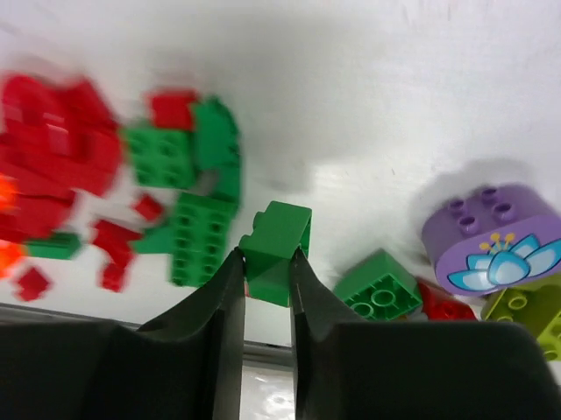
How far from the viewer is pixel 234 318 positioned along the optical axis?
0.252 ft

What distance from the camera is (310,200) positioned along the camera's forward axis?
196mm

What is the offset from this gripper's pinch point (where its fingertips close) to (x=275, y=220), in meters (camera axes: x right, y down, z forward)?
(0.002, -0.016, 0.001)

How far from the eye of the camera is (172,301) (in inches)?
10.04

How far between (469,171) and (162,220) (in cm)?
17.5

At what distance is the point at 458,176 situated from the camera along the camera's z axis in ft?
0.586

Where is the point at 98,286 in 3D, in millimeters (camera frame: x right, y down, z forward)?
(-136, 55, 255)

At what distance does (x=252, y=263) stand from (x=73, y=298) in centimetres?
21.4

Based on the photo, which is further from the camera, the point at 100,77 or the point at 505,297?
the point at 505,297

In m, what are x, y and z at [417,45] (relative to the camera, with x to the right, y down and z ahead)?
(0.059, -0.073, 0.149)

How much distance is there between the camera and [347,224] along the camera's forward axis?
0.201 m

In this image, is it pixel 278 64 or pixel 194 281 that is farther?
pixel 194 281

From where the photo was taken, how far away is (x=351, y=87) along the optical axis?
0.528 feet

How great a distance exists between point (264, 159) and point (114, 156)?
77mm

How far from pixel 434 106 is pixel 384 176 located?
4.1cm

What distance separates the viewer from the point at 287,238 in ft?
0.461

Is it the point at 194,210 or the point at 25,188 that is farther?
the point at 25,188

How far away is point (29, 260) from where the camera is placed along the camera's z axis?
248 mm

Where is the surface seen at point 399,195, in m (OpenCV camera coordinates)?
(0.064, -0.009, 0.188)

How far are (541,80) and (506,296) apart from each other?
0.372ft

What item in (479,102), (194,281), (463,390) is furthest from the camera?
(194,281)

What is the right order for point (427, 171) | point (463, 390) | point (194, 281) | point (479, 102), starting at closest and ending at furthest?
point (463, 390) < point (479, 102) < point (427, 171) < point (194, 281)

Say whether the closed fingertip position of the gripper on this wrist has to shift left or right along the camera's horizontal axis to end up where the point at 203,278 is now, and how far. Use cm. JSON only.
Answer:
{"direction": "left", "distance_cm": 4.1}

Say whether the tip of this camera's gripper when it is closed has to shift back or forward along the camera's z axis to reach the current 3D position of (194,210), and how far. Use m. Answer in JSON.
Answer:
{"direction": "forward", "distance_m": 0.026}

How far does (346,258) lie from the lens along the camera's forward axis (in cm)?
21.5

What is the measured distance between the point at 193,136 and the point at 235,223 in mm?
61

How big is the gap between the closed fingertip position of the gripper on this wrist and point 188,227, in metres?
0.054
